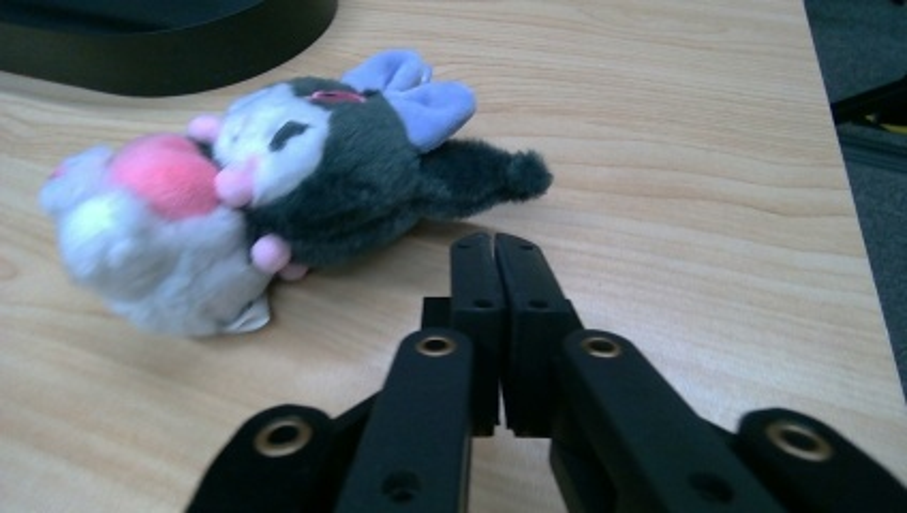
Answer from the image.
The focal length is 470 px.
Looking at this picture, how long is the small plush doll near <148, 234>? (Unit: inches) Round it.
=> ~2 inches
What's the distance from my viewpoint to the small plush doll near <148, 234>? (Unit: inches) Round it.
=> ~4 inches
